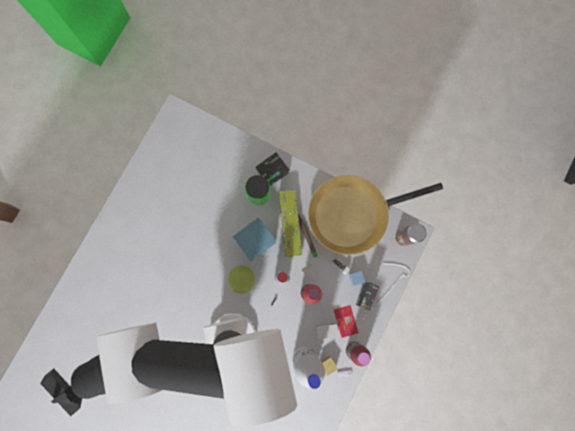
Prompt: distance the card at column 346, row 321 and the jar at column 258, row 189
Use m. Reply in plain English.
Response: My estimate is 0.47 m.

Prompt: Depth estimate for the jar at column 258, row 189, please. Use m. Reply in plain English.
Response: Its depth is about 1.28 m.

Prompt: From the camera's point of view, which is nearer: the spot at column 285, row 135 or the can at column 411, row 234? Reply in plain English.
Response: The can at column 411, row 234 is the nearer one.

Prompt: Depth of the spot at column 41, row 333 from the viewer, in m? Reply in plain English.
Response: It's roughly 1.31 m from the lens.

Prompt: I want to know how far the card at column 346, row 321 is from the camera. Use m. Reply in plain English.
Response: Looks like 1.34 m.

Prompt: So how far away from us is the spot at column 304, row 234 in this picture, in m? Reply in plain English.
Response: Roughly 1.37 m from the viewpoint.

